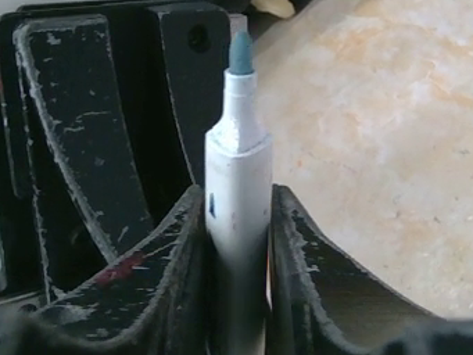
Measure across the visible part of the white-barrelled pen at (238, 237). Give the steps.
Actual size ≈ 1.0 cm
Endpoints: (211, 237), (267, 237)
Apparent size = 267 - 211 = 56 px
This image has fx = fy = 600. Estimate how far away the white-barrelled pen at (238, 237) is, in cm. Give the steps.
Depth = focal length * actual size / apparent size = 600 * 1.0 / 56 = 10.7 cm
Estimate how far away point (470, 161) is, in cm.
38.0
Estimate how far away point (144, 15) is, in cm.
16.4
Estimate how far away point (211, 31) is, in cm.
16.4
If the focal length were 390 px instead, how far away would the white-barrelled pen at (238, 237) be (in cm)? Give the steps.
Depth = focal length * actual size / apparent size = 390 * 1.0 / 56 = 7.0 cm
